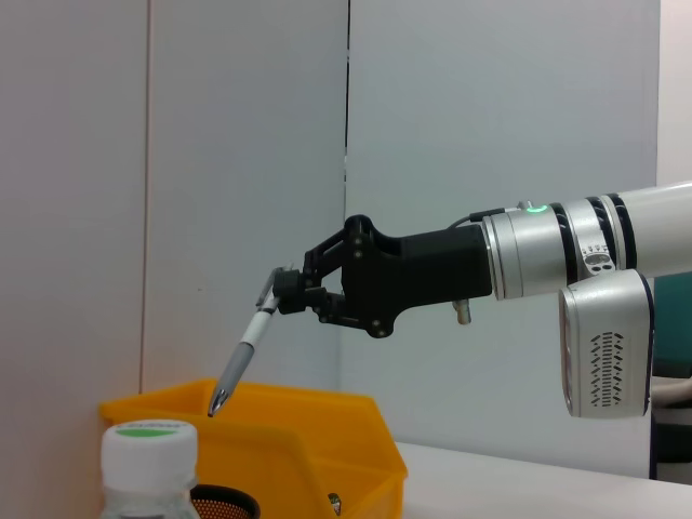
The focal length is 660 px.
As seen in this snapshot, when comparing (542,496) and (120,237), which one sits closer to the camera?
(120,237)

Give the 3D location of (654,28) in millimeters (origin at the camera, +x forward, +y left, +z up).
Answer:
(784, -373, 276)

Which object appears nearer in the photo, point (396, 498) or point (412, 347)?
point (396, 498)

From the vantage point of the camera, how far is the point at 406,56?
90.2cm

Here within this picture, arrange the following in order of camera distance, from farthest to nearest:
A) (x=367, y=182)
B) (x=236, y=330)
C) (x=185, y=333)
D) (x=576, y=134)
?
(x=367, y=182) → (x=576, y=134) → (x=236, y=330) → (x=185, y=333)

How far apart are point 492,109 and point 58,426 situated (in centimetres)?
63.1

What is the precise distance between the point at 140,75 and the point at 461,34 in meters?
0.470

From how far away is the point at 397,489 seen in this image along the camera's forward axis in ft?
1.821

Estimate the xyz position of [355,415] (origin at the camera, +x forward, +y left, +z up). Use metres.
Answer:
(0.584, -0.015, -0.136)

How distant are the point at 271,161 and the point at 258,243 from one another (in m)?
0.099

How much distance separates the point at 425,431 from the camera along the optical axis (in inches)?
35.32

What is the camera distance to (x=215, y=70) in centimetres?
66.5

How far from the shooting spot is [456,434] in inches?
34.66

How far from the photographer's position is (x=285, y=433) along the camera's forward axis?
46.3 cm

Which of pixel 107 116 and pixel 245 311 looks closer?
pixel 107 116

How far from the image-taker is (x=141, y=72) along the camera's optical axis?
1.871ft

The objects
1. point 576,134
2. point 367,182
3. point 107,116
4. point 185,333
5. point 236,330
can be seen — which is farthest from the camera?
point 367,182

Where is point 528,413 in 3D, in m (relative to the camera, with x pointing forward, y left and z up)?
(0.844, -0.242, -0.193)

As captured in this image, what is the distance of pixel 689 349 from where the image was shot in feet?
5.515

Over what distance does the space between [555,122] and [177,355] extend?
53.7cm

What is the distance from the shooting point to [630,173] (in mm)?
796

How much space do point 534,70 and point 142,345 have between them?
0.583 meters
